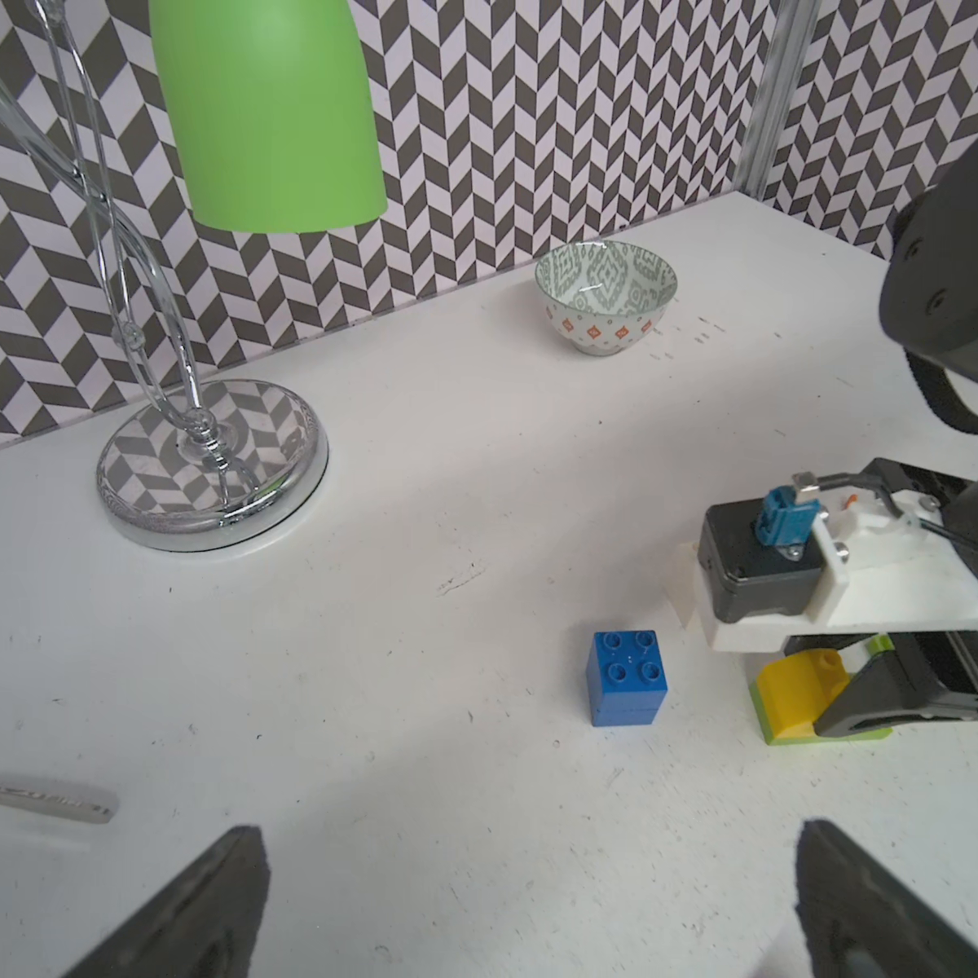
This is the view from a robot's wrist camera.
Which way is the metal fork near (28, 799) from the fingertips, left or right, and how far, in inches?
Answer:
Left by 8.4 inches.
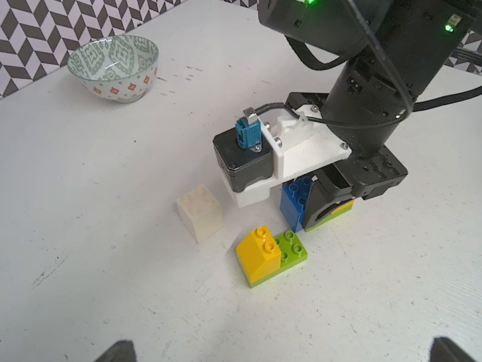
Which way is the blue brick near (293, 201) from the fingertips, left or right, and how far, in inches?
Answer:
Right by 1.1 inches.
